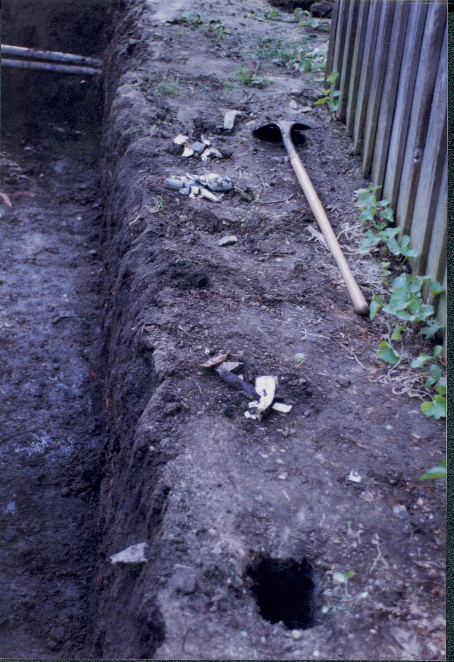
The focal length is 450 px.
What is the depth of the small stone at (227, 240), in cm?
243.9
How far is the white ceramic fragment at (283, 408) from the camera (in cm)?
167.9
